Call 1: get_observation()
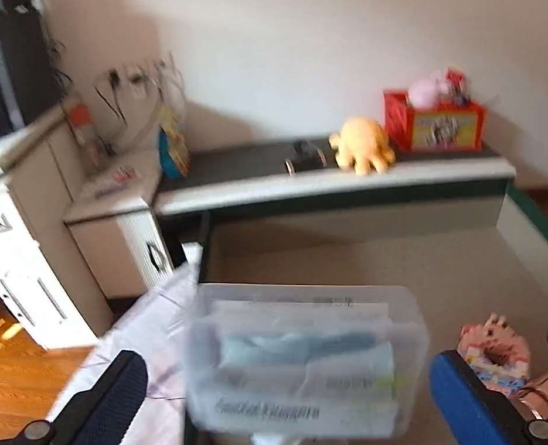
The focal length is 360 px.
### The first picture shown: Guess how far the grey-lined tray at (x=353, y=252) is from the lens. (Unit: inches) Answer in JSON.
{"answer_in": 12.1}

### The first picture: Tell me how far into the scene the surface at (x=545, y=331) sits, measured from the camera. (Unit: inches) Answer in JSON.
{"answer_in": 8.3}

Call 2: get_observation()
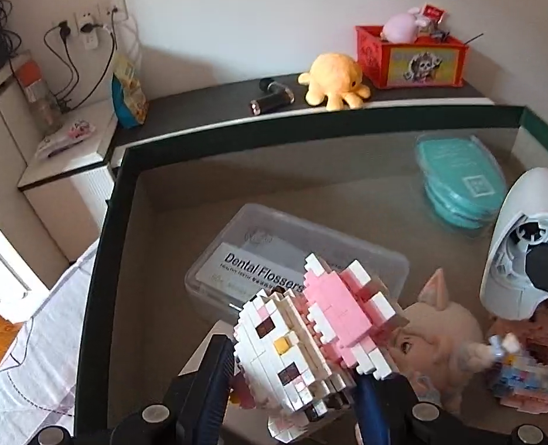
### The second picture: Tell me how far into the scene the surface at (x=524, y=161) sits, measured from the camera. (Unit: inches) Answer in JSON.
{"answer_in": 8.9}

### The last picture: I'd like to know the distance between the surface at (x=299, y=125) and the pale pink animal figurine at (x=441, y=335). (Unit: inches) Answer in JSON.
{"answer_in": 5.6}

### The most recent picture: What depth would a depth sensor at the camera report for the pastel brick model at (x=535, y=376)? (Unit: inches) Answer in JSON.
{"answer_in": 4.4}

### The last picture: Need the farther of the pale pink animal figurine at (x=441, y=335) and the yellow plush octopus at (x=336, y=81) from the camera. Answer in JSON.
{"answer": "yellow plush octopus"}

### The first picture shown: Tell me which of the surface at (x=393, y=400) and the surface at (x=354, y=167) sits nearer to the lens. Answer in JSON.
{"answer": "surface at (x=393, y=400)"}

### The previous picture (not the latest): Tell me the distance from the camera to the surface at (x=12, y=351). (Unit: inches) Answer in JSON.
{"answer_in": 43.3}

